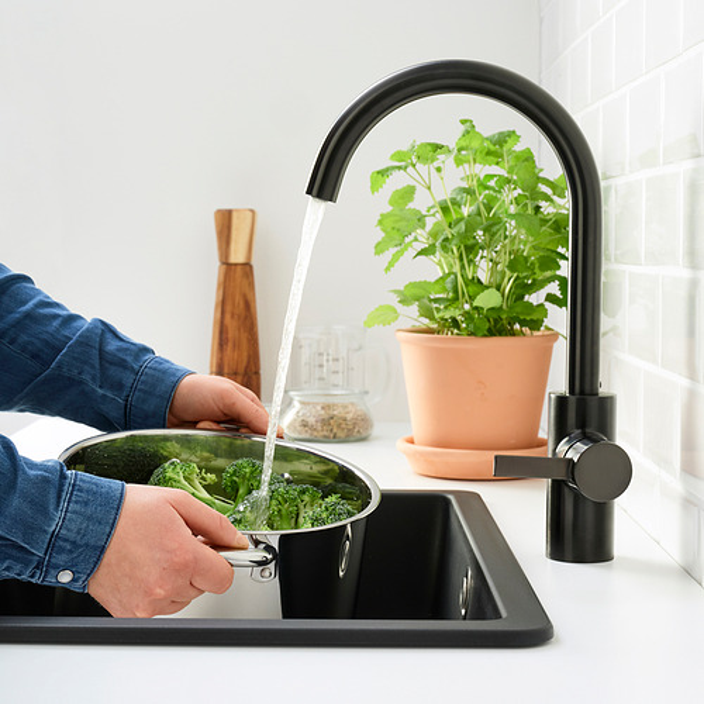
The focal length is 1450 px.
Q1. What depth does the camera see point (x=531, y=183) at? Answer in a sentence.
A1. The distance between the camera and point (x=531, y=183) comes out to 4.7 ft.

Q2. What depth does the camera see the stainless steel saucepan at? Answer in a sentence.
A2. The distance between the camera and the stainless steel saucepan comes out to 3.6 ft.

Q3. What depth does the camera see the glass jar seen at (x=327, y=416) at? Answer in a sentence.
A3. The distance between the camera and the glass jar seen at (x=327, y=416) comes out to 5.4 ft.

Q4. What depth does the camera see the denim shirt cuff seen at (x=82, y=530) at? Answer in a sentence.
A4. The distance between the camera and the denim shirt cuff seen at (x=82, y=530) comes out to 3.4 ft.

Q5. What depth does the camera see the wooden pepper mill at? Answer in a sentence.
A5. The distance between the camera and the wooden pepper mill comes out to 5.9 ft.

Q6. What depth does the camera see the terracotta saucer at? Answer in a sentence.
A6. The distance between the camera and the terracotta saucer comes out to 4.7 ft.

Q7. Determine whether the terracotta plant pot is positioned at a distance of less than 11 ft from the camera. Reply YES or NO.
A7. YES

